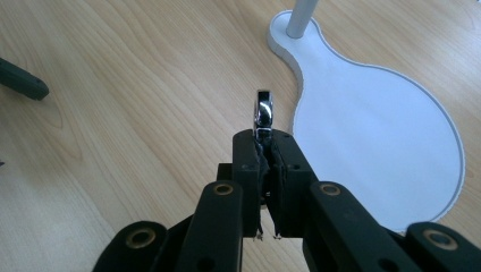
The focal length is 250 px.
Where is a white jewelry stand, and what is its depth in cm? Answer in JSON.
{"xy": [374, 130], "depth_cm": 24.2}
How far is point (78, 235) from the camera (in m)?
0.207
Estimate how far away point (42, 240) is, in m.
0.205
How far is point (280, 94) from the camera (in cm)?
26.2
